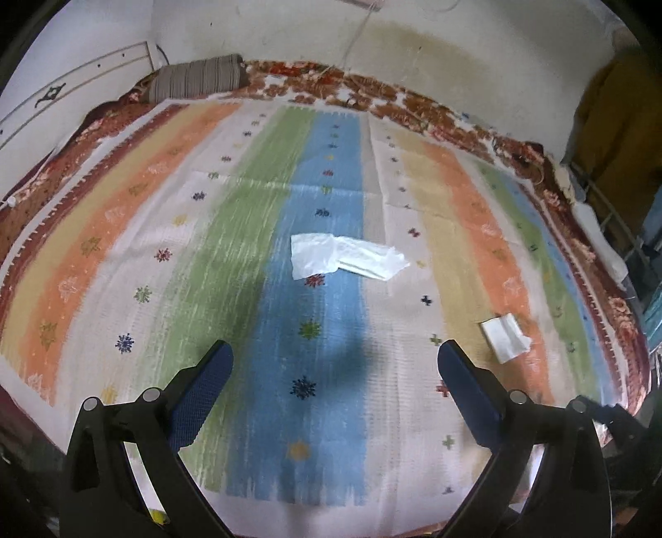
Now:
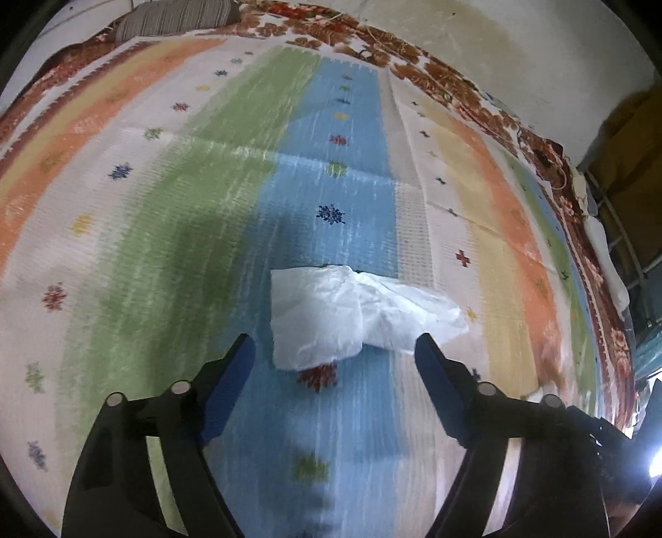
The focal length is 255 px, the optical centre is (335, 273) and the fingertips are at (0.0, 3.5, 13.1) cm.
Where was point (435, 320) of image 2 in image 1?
[385, 260]
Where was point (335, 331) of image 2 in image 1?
[322, 258]
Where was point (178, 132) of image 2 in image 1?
[230, 175]
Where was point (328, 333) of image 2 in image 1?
[318, 258]
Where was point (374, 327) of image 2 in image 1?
[344, 257]
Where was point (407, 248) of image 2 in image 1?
[370, 227]
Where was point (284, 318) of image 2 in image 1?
[297, 254]
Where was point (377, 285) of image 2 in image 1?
[346, 240]
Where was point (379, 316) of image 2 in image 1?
[346, 252]
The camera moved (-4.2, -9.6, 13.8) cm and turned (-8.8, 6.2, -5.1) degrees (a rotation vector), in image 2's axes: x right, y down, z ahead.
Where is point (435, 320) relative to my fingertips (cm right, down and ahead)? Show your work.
Match in image 1: (385, 260)
Lens distortion: small
With the camera's turn undone = (385, 260) rotated by (8.8, -6.2, 5.1) degrees = (360, 224)
Shift in y = 224 − 320 = -96 px
Pixels from centre = 224 − 273 = -49 px
Depth = (focal length × move down − pixels from centre × move ahead) / shift = (255 × (-9.6) − (-49) × 13.8) / (-96) = (-2448 − (-676.2)) / (-96) = -1771.8 / (-96) = 18.5 cm
Right of the camera ≈ 7.7 cm
Down from the camera ≈ 3.6 cm
From the fingertips = (right, down, depth) − fingertips = (7.7, 3.6, 18.5) − (0.0, 3.5, 13.1) = (7.7, 0.1, 5.4) cm
Would closing now pinch that exact spot? no
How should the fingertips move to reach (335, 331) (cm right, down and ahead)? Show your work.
Match in image 1: (322, 258)
Lens distortion: small
With the camera's turn undone = (322, 258) rotated by (8.8, -6.2, 5.1) degrees = (297, 215)
Shift in y = 215 − 331 = -116 px
Pixels from centre = 215 − 273 = -58 px
Depth = (focal length × move down − pixels from centre × move ahead) / shift = (255 × (-9.6) − (-58) × 13.8) / (-116) = (-2448 − (-800.4)) / (-116) = -1647.6 / (-116) = 14.2 cm
Right of the camera = (x − centre x) × depth / focal length = (335 − 335) × 14.2 / 255 = 0.0 cm
Down from the camera = (y − centre y) × depth / focal length = (331 − 273) × 14.2 / 255 = 3.2 cm
From the fingertips = (right, down, depth) − fingertips = (0.0, 3.2, 14.2) − (0.0, 3.5, 13.1) = (0.0, -0.3, 1.1) cm
Would closing now pinch that exact spot? maybe
